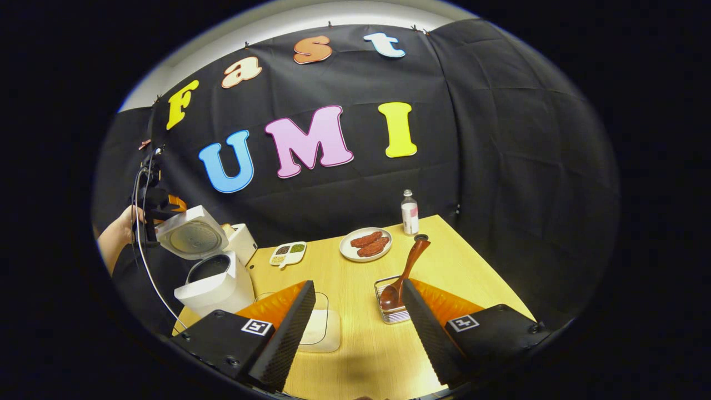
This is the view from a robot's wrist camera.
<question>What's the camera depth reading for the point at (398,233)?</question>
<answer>68.0 centimetres.</answer>
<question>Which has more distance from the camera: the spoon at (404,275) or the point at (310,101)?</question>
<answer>The point at (310,101).</answer>
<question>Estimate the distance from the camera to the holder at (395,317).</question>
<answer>29.3 centimetres.</answer>
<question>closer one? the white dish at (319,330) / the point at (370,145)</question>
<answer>The white dish at (319,330).</answer>
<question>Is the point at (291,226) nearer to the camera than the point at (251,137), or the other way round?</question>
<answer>The point at (251,137).</answer>
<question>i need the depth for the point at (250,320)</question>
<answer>6.2 centimetres.</answer>
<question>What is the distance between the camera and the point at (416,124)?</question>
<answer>74.5 centimetres.</answer>
